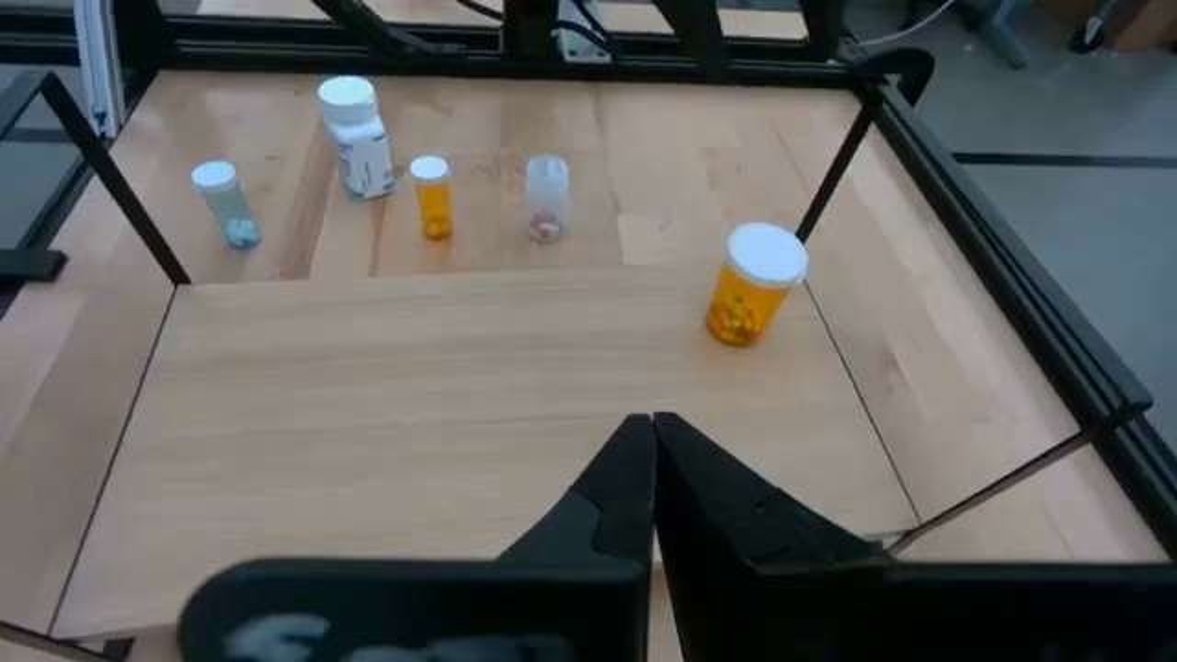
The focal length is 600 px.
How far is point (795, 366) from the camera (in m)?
0.366
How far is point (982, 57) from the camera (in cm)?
277.2
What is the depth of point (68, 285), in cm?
40.4
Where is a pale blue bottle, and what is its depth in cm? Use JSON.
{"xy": [214, 175], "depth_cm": 40.0}
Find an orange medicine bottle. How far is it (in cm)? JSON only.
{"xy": [765, 267], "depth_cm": 32.2}
